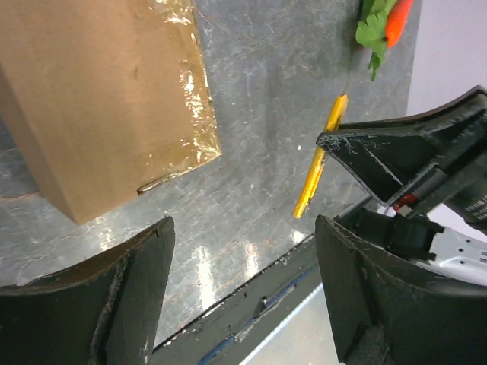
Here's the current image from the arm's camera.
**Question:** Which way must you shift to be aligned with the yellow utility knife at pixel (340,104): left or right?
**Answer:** right

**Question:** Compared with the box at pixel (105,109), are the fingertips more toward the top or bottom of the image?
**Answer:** bottom

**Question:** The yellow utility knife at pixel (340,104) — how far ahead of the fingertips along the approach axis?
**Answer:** approx. 135 mm

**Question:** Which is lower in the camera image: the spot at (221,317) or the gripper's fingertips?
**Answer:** the spot at (221,317)

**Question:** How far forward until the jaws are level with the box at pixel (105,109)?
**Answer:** approx. 43 mm

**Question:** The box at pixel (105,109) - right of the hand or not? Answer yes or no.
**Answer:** no

